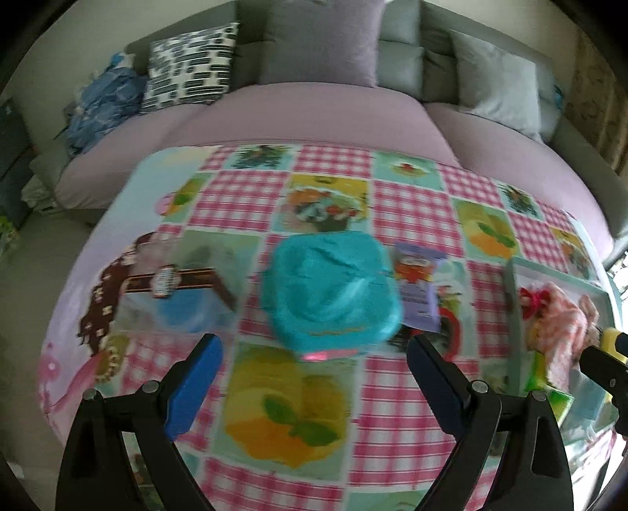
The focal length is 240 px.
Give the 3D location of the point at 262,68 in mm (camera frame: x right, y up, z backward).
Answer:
(-178, 709, -616)

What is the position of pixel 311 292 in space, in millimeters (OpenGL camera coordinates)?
(-1, -13, -141)

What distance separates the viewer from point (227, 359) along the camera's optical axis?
0.679 ft

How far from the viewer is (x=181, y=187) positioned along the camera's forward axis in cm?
33.8

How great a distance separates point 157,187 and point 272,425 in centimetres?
40.6

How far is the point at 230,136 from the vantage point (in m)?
0.449

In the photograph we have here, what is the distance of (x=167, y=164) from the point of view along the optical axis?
38.5cm

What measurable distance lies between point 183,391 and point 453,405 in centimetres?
9.7

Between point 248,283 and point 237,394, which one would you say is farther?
point 248,283

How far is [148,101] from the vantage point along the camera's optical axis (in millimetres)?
624

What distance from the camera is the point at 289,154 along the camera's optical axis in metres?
0.373

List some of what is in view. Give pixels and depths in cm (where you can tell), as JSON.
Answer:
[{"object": "purple packet", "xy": [416, 291], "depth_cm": 20.6}, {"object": "pink-covered sofa", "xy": [314, 114], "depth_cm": 48.5}, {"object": "teal cube", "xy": [332, 287], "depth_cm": 14.3}, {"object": "clear plastic packet", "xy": [173, 291]}]

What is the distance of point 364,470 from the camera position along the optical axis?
147 mm

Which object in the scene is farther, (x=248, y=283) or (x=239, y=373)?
(x=248, y=283)

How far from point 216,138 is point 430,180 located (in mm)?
453

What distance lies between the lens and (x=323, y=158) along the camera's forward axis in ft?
1.194

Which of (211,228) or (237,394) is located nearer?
(237,394)

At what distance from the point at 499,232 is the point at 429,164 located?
170mm
